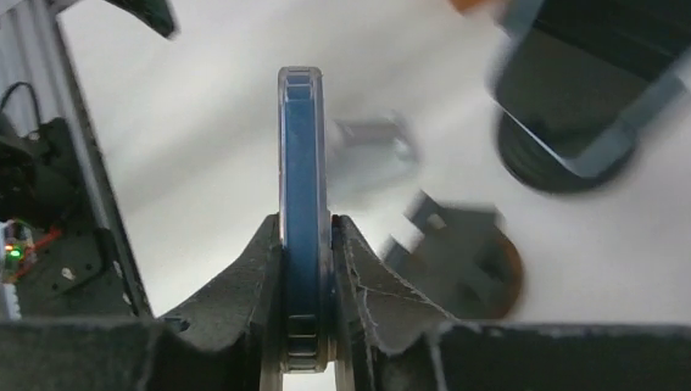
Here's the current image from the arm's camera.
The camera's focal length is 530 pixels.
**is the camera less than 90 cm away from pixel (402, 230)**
Yes.

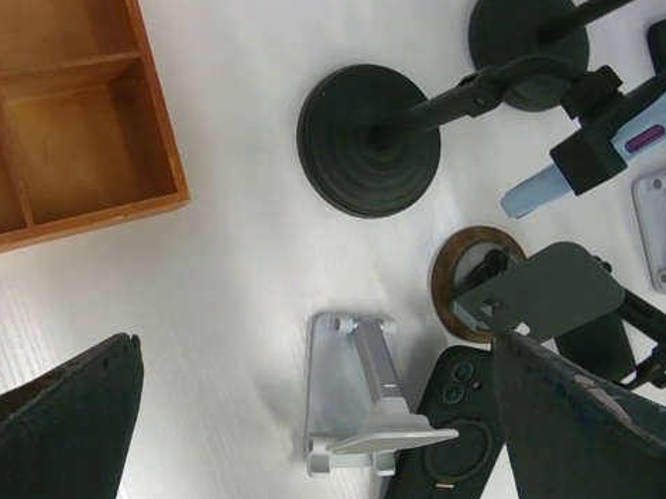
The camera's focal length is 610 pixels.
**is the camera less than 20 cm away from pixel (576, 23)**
No.

